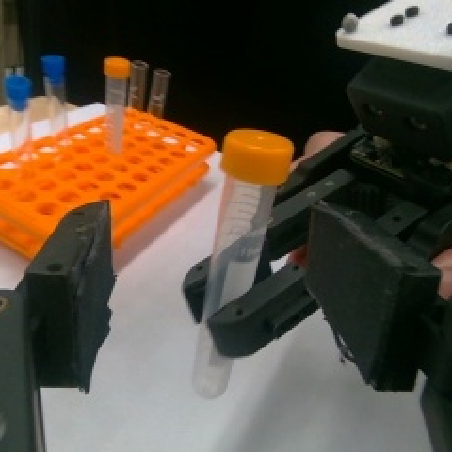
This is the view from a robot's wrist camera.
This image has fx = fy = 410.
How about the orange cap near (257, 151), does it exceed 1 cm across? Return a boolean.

true

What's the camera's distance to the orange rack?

roughly 30.6 cm

